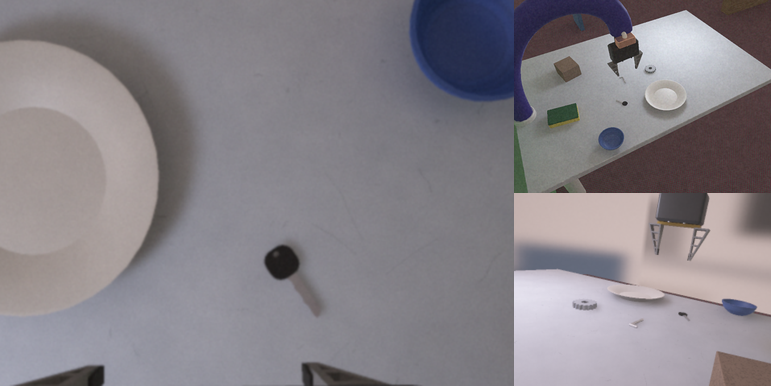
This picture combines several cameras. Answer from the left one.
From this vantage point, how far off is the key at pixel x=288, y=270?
28.7cm

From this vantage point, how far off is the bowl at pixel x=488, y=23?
30.3cm

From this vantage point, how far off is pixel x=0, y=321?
28.3cm

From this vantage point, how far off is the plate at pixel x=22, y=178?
28.7cm

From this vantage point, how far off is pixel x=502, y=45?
30.2cm

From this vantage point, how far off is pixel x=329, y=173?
29.7cm

